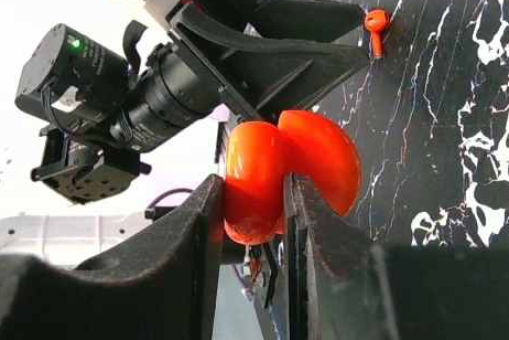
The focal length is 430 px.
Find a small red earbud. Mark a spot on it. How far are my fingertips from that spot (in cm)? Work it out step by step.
Where the fingertips would meet: at (255, 181), depth ≈ 14.9 cm
Small red earbud: at (378, 18), depth ≈ 29.8 cm
Forward = object depth - fingertip depth = 29.8 - 14.9 = 14.9 cm
Right of the fingertips ≈ 7.6 cm
Down from the fingertips ≈ -9.5 cm
Straight-line distance = √(forward² + right² + down²) = √(14.9² + 7.6² + (-9.5)²) = 19.2 cm
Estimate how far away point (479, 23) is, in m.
0.218
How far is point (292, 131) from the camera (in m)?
0.151
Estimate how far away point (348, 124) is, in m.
0.351
